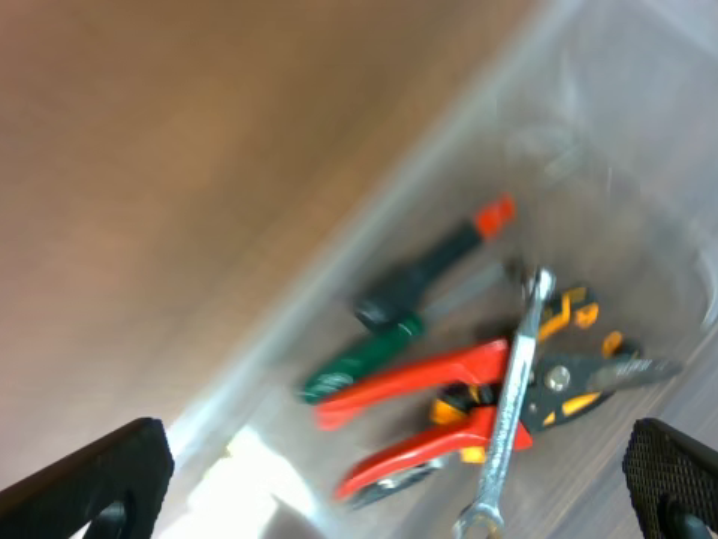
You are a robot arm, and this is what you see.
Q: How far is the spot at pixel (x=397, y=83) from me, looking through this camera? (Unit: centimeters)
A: 26.4 cm
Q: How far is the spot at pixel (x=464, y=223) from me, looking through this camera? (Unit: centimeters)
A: 25.6 cm
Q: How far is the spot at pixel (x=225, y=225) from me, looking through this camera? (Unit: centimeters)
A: 27.1 cm
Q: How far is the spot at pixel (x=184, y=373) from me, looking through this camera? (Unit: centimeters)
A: 26.9 cm
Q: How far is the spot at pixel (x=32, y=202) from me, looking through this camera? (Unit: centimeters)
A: 28.2 cm
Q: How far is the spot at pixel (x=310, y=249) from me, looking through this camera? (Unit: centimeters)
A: 26.5 cm
